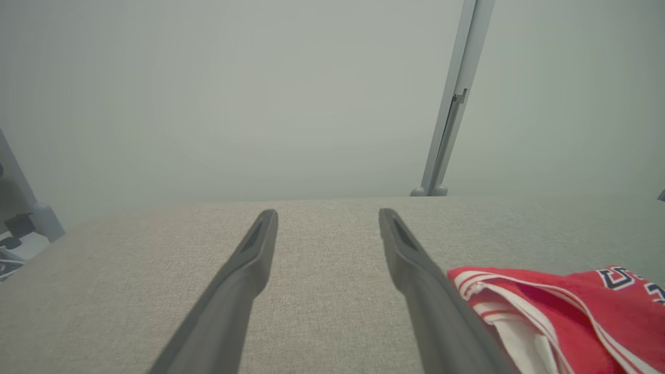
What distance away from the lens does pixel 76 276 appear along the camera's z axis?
23.6cm

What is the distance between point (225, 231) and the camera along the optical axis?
304mm

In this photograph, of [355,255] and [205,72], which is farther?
[205,72]

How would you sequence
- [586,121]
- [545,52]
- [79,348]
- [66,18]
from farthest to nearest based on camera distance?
[586,121] → [545,52] → [66,18] → [79,348]

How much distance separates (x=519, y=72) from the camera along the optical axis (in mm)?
607

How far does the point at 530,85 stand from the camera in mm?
626

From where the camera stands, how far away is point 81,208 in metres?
0.587

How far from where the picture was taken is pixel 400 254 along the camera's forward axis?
3.19 inches

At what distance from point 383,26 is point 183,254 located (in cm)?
54.7

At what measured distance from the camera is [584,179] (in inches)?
31.41

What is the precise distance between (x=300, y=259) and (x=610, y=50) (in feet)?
3.037

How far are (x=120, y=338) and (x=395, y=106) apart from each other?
1.999 ft

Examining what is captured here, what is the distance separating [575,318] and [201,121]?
63.7 cm

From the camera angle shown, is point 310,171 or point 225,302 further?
point 310,171

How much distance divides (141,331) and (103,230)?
0.202 metres

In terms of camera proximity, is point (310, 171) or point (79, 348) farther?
point (310, 171)

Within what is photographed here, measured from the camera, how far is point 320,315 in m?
0.203

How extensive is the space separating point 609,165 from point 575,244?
0.790 m

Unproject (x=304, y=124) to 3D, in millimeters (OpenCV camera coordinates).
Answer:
(-66, -169, 585)

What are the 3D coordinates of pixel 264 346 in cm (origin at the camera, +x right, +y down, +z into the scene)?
(-4.9, 10.6, 18.0)

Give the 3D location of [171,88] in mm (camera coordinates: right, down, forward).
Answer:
(-326, -222, 503)

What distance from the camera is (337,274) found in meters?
0.243

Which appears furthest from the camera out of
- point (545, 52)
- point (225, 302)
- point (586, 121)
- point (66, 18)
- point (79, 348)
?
point (586, 121)
